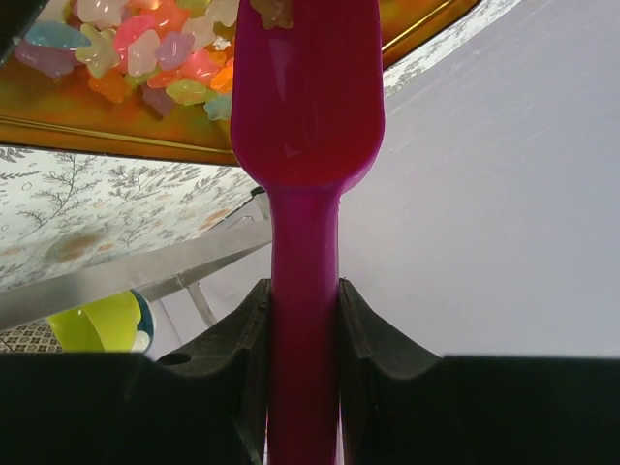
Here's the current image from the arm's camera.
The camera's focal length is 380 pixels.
The direct distance between the surface at <399, 356> and the surface at <499, 101> works out to 42.1 cm.
In this photo, of the surface at <499, 101> and the surface at <361, 71>, the more distant one is the surface at <499, 101>.
Along the camera's viewing axis, the surface at <281, 28> is 11.2 cm out.
The distance from the camera to the surface at <399, 356> is 7.3 cm.
Straight-line distance, the surface at <593, 147> to the surface at <281, 28>: 38.9 cm.
The distance between the lens and the surface at <171, 332> is 75.9 cm.
The camera is separated from the surface at <593, 147> by 37.2 cm.
